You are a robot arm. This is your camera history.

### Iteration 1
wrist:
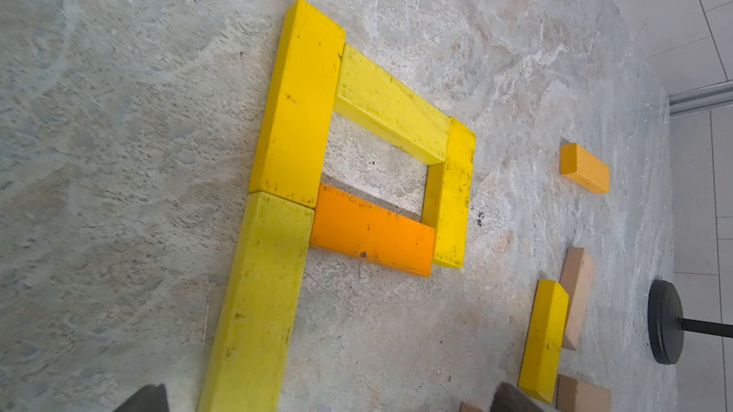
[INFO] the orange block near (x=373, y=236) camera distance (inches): 6.8

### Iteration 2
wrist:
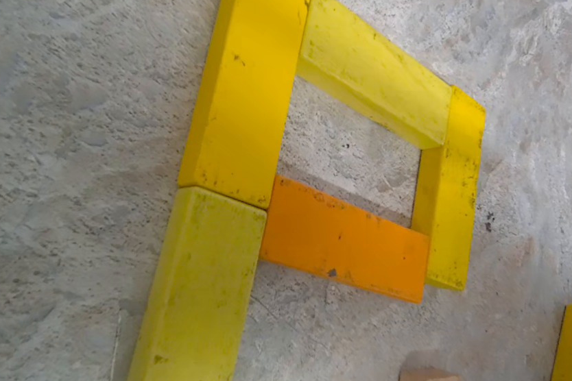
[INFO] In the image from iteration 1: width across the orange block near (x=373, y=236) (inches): 1.0
